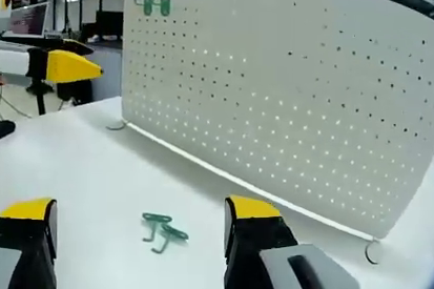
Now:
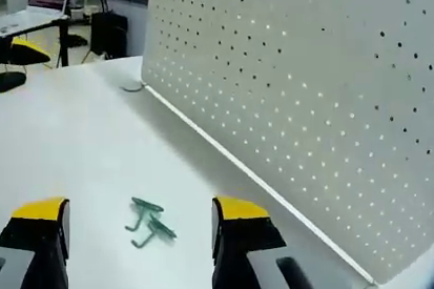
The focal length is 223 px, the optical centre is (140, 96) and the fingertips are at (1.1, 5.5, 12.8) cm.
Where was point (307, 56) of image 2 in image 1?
[267, 75]
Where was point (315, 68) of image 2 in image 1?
[280, 84]
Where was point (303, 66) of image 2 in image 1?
[268, 84]
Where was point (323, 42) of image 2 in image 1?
[282, 62]
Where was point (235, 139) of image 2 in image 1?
[217, 154]
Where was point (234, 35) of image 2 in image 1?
[203, 68]
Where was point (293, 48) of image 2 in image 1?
[257, 71]
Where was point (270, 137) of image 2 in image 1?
[246, 145]
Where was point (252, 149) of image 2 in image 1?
[233, 159]
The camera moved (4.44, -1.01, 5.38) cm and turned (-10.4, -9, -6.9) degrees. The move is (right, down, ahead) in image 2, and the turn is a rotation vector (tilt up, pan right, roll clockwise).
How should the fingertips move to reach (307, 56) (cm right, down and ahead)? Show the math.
Same point in image 1: (267, 75)
Lens distortion: too large to triangulate
Estimated depth ~ 21.3 cm
Right of the camera ~ 20.5 cm
Down from the camera ~ -5.0 cm
Offset = (right, down, depth) - fingertips = (20.5, -5.0, 21.3) - (1.1, 5.5, 12.8) = (19.4, -10.5, 8.5) cm
Is that point where the fingertips would close? no
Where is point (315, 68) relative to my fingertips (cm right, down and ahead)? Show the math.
Same point in image 1: (280, 84)
Lens distortion: too large to triangulate
Estimated depth ~ 20.6 cm
Right of the camera ~ 21.3 cm
Down from the camera ~ -3.4 cm
Offset = (right, down, depth) - fingertips = (21.3, -3.4, 20.6) - (1.1, 5.5, 12.8) = (20.2, -8.9, 7.8) cm
Is that point where the fingertips would close? no
